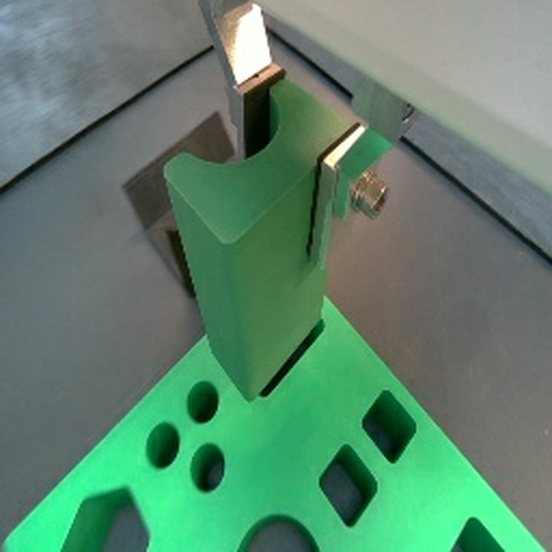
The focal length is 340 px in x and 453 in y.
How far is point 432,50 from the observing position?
0.06m

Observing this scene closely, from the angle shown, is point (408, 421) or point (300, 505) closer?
point (300, 505)

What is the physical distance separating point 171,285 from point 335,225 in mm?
227

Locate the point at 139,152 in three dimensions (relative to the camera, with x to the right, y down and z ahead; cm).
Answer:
(-15.4, -11.2, 39.8)

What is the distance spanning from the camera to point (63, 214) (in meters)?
0.36

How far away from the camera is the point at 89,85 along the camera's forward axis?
1.339ft

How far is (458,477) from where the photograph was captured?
201 mm

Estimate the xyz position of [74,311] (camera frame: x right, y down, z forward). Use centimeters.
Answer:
(-18.3, 2.3, 31.5)

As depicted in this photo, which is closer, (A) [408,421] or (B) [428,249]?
(A) [408,421]

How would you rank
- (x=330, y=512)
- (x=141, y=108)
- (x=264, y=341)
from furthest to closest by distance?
(x=141, y=108), (x=330, y=512), (x=264, y=341)

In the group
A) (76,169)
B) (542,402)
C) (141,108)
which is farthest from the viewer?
(141,108)

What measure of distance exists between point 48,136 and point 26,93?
0.04 meters

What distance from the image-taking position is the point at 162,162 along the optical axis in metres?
0.34

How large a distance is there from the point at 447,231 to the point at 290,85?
26.3 centimetres

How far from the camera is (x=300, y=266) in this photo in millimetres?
143

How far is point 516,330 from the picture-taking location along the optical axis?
0.29 metres

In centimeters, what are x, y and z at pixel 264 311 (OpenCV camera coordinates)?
(-0.2, 1.0, 13.8)

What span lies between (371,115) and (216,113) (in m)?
0.29

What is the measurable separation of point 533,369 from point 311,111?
271 millimetres

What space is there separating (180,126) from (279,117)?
0.32m

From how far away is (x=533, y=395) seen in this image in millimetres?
267

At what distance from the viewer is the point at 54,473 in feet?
0.84

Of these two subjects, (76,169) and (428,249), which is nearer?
(428,249)
